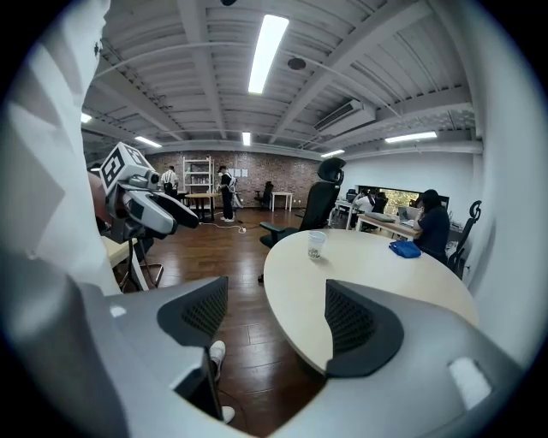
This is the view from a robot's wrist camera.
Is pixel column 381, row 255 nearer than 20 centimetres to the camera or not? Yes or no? No.
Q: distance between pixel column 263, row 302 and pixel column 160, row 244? ~2155 millimetres.
